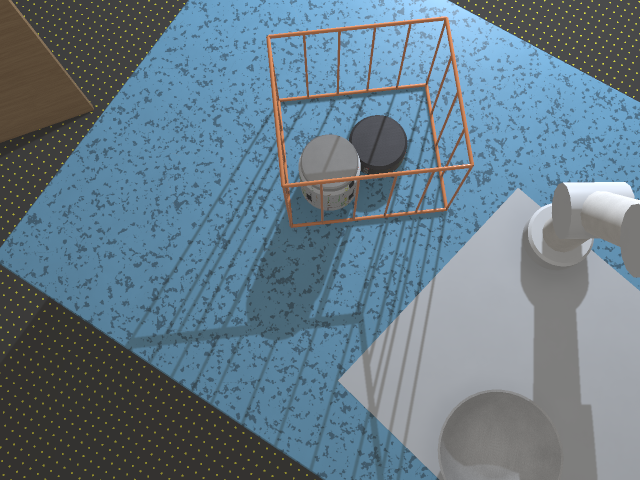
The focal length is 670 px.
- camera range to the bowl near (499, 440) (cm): 90.0
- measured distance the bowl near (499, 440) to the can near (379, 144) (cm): 43.9
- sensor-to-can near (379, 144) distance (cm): 97.2
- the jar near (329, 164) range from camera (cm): 90.1
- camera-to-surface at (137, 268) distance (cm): 96.8
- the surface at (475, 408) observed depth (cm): 89.6
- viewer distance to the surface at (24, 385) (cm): 155.4
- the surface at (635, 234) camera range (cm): 63.1
